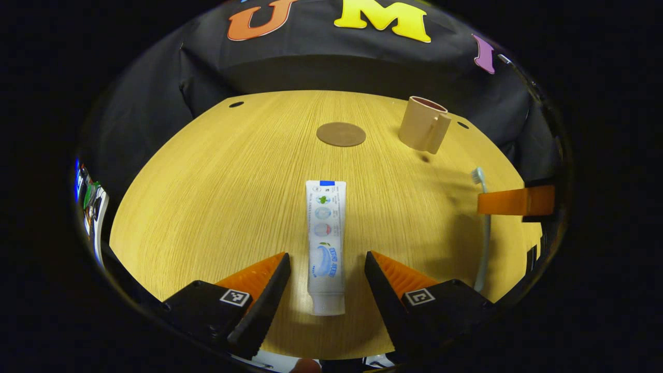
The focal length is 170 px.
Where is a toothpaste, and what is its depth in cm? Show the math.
Position in the image: (325, 243)
Endpoints: (308, 248), (343, 248)
Span in pixels = 343 - 308 = 35 px
Physical span ≈ 2.9 cm
Distance = focal length × physical span / span in pixels = 170 × 2.9 / 35 = 14.1 cm
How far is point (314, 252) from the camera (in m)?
0.130
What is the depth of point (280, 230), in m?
0.163
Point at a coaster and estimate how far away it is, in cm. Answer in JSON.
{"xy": [340, 134], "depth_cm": 27.9}
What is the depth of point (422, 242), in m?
0.158
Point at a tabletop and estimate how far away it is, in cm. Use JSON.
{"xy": [218, 181], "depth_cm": 19.9}
